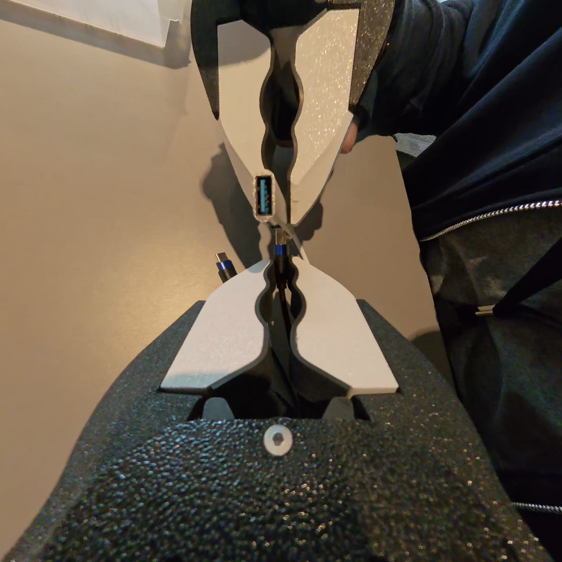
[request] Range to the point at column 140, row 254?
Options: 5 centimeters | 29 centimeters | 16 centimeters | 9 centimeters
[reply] 16 centimeters
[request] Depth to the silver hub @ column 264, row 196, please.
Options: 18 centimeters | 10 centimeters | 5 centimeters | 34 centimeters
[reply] 10 centimeters
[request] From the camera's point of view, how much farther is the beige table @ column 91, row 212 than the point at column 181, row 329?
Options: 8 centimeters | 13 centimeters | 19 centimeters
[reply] 8 centimeters
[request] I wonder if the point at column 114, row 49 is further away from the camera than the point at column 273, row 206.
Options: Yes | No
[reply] Yes
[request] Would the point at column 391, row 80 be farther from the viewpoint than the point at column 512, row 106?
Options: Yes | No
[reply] Yes
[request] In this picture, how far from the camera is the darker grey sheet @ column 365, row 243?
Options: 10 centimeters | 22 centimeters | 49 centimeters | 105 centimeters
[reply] 22 centimeters
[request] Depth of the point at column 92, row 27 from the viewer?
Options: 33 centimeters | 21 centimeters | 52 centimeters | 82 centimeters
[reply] 21 centimeters
